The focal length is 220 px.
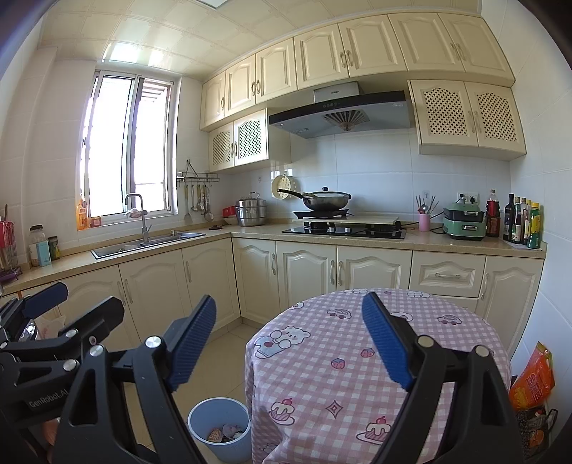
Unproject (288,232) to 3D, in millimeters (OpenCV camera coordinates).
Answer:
(1, -41, 1400)

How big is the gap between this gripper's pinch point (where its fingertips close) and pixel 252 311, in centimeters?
161.4

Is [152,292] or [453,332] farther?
[152,292]

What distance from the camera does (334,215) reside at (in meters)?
1.408

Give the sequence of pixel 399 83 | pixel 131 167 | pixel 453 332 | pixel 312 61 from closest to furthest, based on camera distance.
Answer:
pixel 453 332
pixel 399 83
pixel 312 61
pixel 131 167

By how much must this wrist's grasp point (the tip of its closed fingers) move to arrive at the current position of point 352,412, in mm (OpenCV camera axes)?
(91, 215, 105)

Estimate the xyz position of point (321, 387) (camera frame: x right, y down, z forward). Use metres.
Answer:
(0.054, 0.243, 0.298)

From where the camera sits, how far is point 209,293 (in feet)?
4.724

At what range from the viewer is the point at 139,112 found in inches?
55.70

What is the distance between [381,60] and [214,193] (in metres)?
1.872

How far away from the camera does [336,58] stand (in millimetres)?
1048

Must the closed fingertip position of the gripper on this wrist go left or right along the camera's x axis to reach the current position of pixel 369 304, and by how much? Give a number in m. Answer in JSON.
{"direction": "right", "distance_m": 0.044}

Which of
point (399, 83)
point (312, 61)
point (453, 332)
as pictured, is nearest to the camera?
point (453, 332)

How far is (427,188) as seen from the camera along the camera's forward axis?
1301mm

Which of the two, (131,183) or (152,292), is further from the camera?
(131,183)

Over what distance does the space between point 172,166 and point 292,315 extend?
181.3 centimetres

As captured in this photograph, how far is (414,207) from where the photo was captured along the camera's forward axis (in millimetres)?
1374

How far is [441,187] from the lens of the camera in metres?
1.241

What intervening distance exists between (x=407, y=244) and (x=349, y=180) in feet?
2.729

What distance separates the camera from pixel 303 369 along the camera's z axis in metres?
0.348

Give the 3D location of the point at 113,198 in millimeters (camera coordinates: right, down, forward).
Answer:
(-1415, -323, 1345)

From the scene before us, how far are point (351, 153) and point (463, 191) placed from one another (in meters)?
0.898

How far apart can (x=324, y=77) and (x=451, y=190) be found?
114.4 cm

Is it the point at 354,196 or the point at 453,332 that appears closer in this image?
the point at 453,332

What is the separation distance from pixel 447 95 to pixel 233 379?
2134mm

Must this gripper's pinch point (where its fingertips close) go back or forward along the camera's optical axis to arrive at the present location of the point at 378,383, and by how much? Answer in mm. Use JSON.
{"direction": "forward", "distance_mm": 157}

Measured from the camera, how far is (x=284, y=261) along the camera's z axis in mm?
1376
